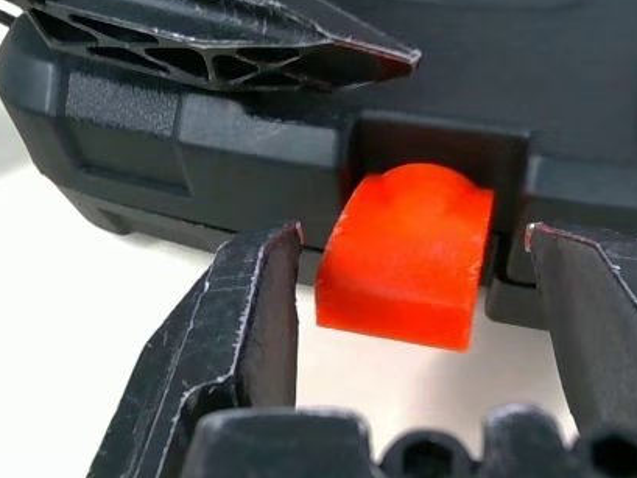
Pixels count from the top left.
the spot at (619, 346)/the orange latch near (407, 256) closer to camera: the spot at (619, 346)
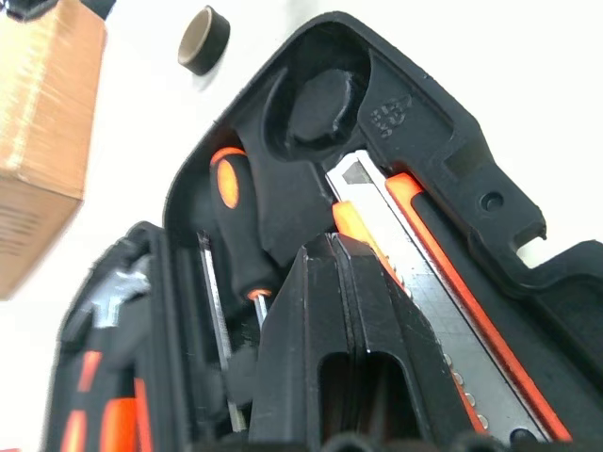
the orange-edged utility knife near (424, 274)/the spot at (215, 31) closer to camera: the orange-edged utility knife near (424, 274)
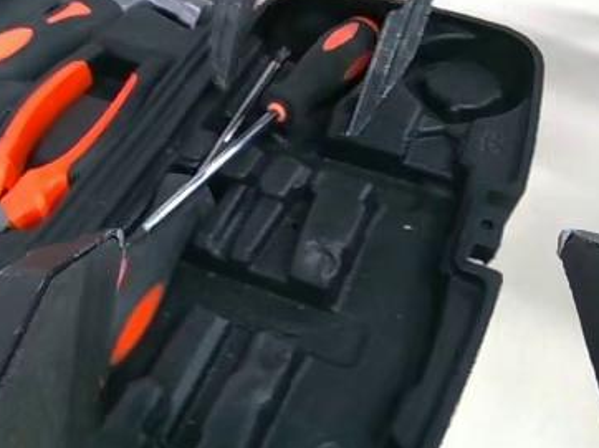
the screwdriver near (257, 124)/the spot at (412, 389) closer to camera: the spot at (412, 389)
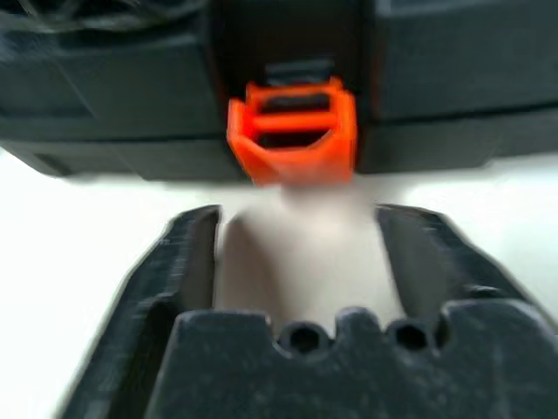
the spot at (64, 93)/the spot at (519, 220) closer to camera: the spot at (64, 93)
